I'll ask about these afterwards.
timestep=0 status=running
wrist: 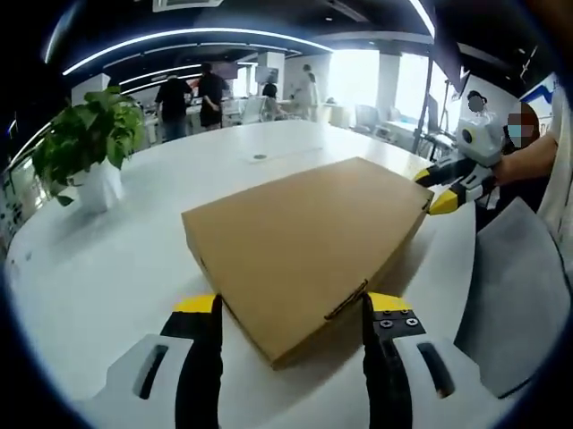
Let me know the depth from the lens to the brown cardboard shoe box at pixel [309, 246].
136 mm

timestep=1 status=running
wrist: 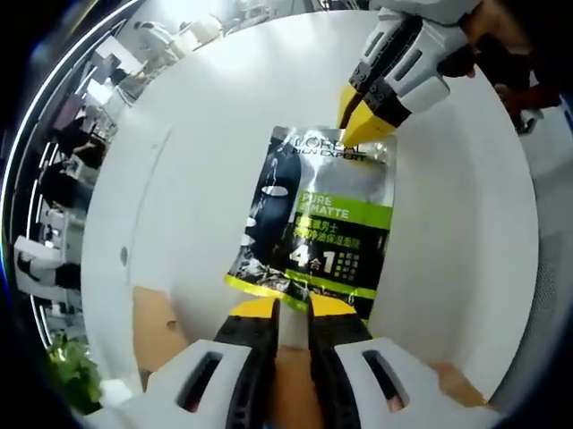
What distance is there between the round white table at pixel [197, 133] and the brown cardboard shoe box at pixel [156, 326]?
250 mm

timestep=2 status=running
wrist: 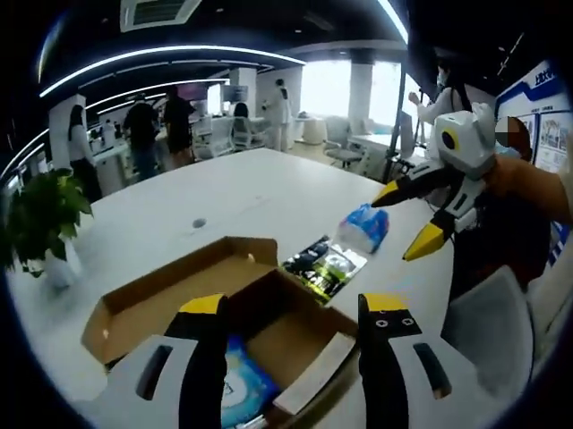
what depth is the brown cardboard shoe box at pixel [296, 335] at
239 mm

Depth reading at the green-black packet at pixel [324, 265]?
365 mm

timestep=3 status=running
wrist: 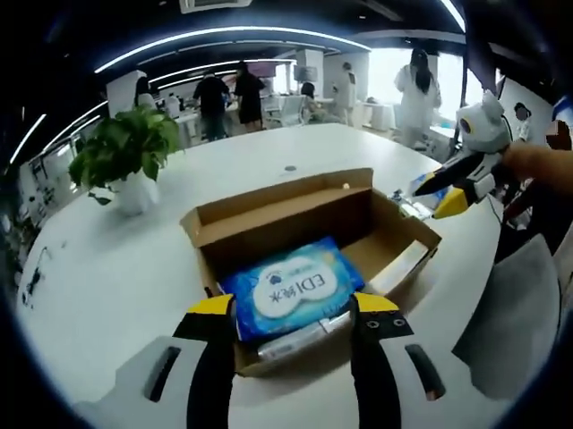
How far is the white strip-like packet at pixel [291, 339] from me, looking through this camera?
173 mm

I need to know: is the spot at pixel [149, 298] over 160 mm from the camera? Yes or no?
yes

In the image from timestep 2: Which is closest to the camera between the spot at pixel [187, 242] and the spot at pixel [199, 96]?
the spot at pixel [187, 242]

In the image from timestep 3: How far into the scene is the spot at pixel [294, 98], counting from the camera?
2376 mm

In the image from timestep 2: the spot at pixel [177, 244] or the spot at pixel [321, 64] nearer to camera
the spot at pixel [177, 244]

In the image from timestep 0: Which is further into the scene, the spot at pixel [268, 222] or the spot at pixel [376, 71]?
the spot at pixel [376, 71]

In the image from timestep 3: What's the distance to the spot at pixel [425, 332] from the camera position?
175 mm

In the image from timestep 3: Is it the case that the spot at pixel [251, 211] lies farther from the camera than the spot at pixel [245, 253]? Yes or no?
yes

